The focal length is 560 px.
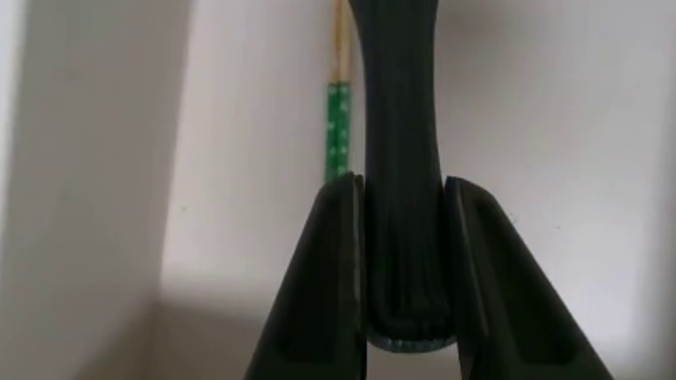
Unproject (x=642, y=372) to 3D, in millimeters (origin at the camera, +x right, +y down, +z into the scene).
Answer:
(189, 114, 334)

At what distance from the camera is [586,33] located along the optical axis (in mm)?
341

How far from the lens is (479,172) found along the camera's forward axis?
351mm

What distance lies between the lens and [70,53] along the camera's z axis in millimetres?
273

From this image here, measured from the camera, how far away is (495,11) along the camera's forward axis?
13.86 inches

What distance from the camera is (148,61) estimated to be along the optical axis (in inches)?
13.14

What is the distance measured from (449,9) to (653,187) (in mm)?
168

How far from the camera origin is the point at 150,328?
36.9cm

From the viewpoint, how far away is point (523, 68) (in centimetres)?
34.9

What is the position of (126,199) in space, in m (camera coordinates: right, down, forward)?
(-0.122, 0.006, 0.328)

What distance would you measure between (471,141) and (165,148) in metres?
0.194

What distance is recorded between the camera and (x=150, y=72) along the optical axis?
0.335 metres

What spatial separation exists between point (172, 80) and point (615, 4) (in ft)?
0.916

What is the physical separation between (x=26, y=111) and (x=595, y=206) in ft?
1.023

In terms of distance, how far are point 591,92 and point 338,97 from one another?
0.515 feet

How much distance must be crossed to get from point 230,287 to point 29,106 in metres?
0.171

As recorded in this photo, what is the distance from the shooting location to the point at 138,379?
0.357 metres

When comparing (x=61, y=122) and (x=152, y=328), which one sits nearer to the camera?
(x=61, y=122)

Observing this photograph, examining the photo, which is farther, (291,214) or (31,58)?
(291,214)

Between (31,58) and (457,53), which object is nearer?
(31,58)

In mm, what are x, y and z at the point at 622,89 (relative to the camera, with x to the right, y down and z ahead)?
(174, -62, 336)
